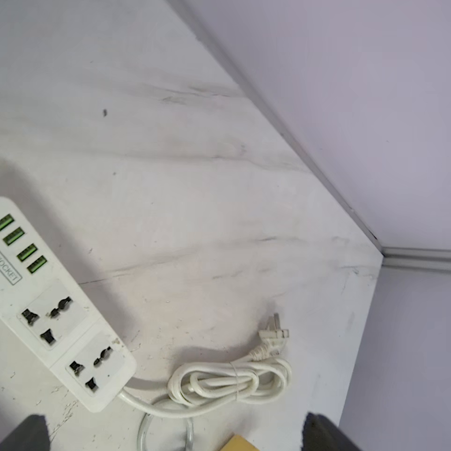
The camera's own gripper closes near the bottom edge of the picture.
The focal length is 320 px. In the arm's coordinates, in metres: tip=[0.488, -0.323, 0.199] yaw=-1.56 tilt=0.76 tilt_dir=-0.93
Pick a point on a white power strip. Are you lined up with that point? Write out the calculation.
White power strip: at (39, 303)
Spot straight below the gripper: (47, 323)
Error right in the picture ≈ -0.004 m
Error up in the picture ≈ 0.014 m
Picture right, in the arm's axes = (cos(yaw), sin(yaw)) = (cos(-1.56), sin(-1.56)) = (0.011, -1.000)
Picture up, in the arm's axes = (-sin(yaw), cos(yaw)) = (1.000, 0.011)
Move = error right × picture right + error up × picture up = -0.004 × (0.011, -1.000) + 0.014 × (1.000, 0.011) = (0.014, 0.004) m
Goal = tip + move = (0.488, -0.323) + (0.014, 0.004) = (0.502, -0.319) m
Length of the move = √(0.014² + 0.004²) = 0.015 m
Lined up (within 0.02 m)? 0.015 < 0.02, so yes
